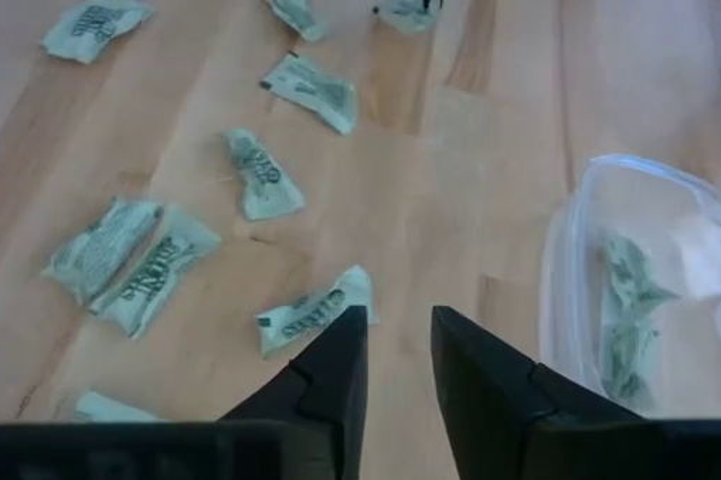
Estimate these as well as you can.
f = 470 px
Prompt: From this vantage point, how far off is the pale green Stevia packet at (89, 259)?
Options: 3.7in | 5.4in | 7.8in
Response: 7.8in

